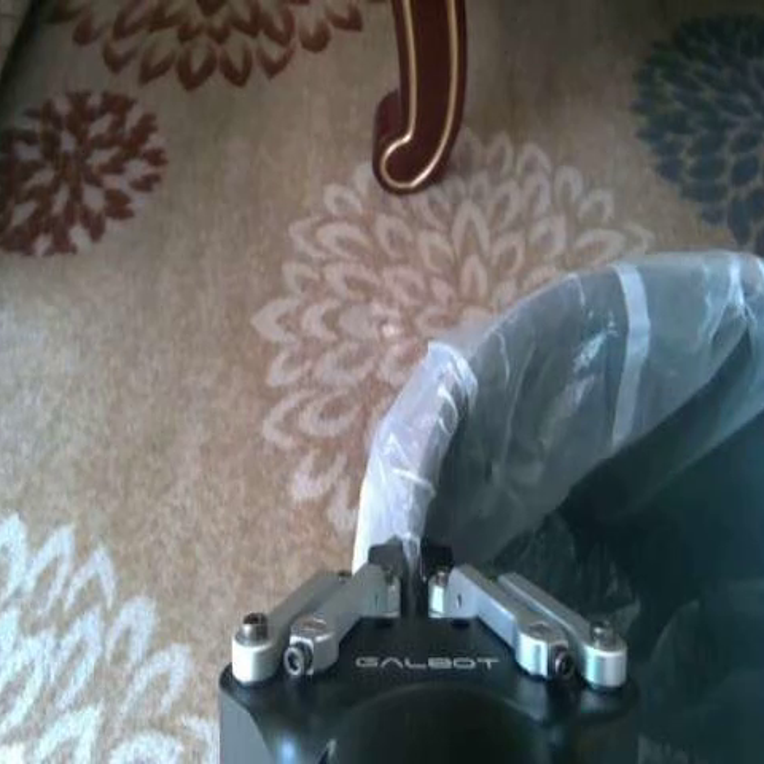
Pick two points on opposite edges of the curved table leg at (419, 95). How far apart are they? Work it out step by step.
Real span ≈ 7.6 cm
Edges: (396, 92), (463, 101)
Apparent span = sqrt((463 - 396)^2 + (101 - 92)^2) = 68 px
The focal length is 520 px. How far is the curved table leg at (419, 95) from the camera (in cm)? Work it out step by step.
Distance = focal length * real span / apparent span = 520 * 7.6 / 68 = 58.1 cm
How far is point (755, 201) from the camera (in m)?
0.628
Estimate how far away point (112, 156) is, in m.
0.671
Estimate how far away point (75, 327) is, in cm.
56.4
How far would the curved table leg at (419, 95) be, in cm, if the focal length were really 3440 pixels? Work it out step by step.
Distance = focal length * real span / apparent span = 3440 * 7.6 / 68 = 384.5 cm
